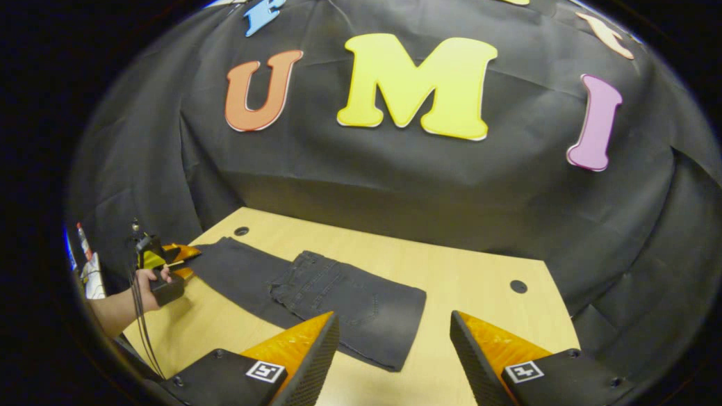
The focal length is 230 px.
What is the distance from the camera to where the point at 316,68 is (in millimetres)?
494

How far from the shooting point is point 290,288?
41.3cm

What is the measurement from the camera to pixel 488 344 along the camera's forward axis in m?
0.078

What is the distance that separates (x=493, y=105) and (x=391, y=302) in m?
0.529

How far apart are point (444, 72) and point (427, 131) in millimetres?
171

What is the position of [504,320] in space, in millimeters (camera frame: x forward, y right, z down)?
(334, 295, 278)

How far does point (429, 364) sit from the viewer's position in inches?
10.58

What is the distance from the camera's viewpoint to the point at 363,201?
0.603 metres

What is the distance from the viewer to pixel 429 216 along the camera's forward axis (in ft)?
1.840

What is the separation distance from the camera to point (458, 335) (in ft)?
0.339

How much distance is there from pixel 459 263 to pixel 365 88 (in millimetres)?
560

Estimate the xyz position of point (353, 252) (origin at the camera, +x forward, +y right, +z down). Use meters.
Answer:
(0.580, -0.022, 0.147)

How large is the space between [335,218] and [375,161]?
0.810 feet

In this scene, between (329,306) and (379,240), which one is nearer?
(329,306)

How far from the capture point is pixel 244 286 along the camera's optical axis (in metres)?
0.429

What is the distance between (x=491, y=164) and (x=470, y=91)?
0.200 meters

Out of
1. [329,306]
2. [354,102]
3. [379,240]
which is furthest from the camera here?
[379,240]

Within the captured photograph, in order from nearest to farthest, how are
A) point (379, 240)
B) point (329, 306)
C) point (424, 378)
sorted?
point (424, 378), point (329, 306), point (379, 240)

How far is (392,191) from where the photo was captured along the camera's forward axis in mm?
556

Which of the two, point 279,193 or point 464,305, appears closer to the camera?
point 464,305

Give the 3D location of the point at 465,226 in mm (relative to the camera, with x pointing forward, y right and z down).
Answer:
(539, 274, 67)

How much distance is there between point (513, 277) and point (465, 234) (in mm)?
196

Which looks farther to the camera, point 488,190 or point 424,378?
point 488,190
